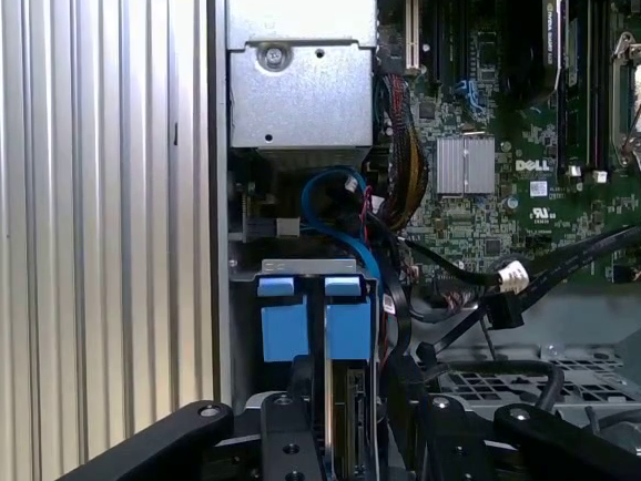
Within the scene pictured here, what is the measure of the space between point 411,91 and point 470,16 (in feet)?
0.238

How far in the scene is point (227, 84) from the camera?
19.1 centimetres

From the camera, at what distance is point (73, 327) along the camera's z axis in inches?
14.24

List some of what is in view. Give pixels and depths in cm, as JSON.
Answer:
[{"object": "motherboard", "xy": [517, 214], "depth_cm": 33.8}]

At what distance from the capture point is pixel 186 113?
1.175ft

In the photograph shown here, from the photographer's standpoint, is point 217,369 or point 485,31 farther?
point 485,31

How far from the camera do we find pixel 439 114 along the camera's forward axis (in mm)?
335

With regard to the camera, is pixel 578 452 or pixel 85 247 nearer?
pixel 578 452

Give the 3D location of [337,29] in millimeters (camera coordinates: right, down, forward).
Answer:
(7, -92, 190)

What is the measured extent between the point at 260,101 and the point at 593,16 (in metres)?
0.283

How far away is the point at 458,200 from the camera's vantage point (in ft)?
1.108

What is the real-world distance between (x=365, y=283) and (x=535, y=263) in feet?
0.633

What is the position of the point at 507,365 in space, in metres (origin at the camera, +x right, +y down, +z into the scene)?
(0.135, 0.090, 0.315)

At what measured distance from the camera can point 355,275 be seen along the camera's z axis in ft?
0.674

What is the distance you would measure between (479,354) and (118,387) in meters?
0.300

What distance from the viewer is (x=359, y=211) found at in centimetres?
26.1

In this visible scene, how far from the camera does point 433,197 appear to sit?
33.8 cm

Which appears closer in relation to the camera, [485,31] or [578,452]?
[578,452]
